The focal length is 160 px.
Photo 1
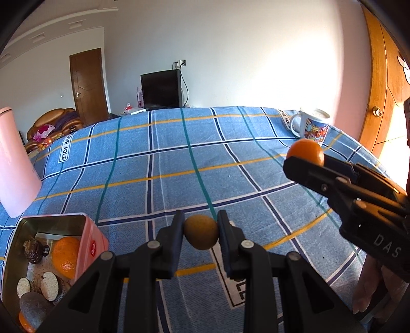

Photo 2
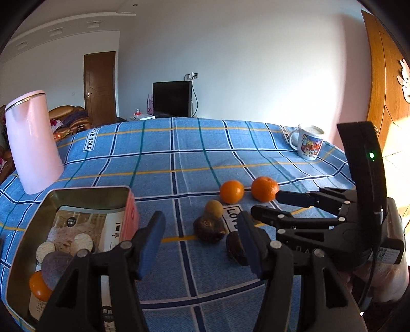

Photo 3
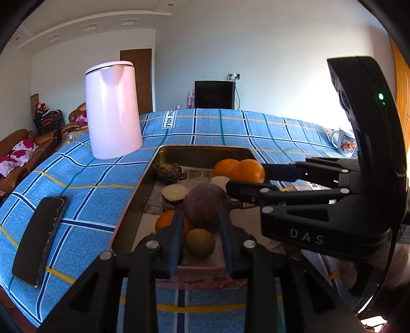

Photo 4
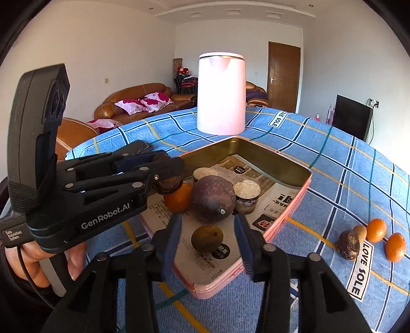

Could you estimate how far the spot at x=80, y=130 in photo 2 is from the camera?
228.4 cm

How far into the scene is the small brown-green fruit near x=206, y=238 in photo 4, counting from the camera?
13.6 cm

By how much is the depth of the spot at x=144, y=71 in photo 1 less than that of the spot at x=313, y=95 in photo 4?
62.8 cm

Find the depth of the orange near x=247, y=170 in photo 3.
14.7 cm

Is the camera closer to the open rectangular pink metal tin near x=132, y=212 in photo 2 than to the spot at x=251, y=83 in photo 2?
Yes

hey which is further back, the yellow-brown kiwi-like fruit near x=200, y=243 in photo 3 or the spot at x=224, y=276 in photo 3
The yellow-brown kiwi-like fruit near x=200, y=243 in photo 3

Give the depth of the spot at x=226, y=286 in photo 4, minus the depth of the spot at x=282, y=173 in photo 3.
-3.2 cm

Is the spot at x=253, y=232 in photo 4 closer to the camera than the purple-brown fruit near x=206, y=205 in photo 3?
Yes

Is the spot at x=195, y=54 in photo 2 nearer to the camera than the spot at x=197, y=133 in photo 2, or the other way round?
The spot at x=197, y=133 in photo 2

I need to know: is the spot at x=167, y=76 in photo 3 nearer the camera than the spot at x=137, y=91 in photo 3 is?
Yes

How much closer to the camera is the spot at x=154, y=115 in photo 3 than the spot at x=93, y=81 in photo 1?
232.5 cm

